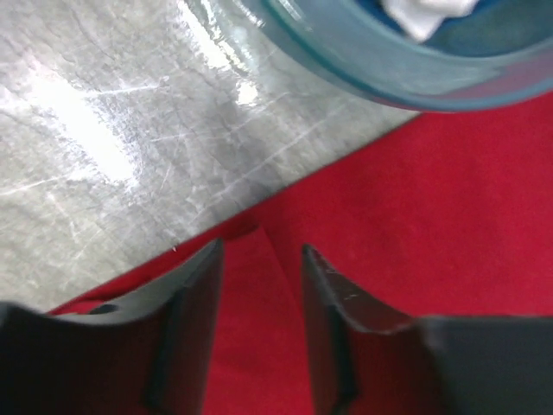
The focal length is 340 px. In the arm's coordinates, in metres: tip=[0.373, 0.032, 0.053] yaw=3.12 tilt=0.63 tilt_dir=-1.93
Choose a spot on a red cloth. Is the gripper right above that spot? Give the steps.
Red cloth: pixel (435, 216)
Going straight down, the gripper lands at: (248, 222)
Gap right in the image ≈ 0.114 m
Gap up in the image ≈ -0.002 m
Image right, in the arm's axes = (cos(yaw), sin(yaw)) = (cos(3.12), sin(3.12)) = (-1.000, 0.022)
Image up, in the arm's axes = (-sin(yaw), cos(yaw)) = (-0.022, -1.000)
Move = gap right × image right + gap up × image up = 0.114 × (-1.000, 0.022) + (-0.002) × (-0.022, -1.000) = (-0.114, 0.005) m
Target = tip + move = (0.373, 0.032) + (-0.114, 0.005) = (0.259, 0.037) m
Length of the move = √((-0.114)² + 0.005²) = 0.114 m
Lined up (within 0.02 m)? 0.114 ≥ 0.02, so no
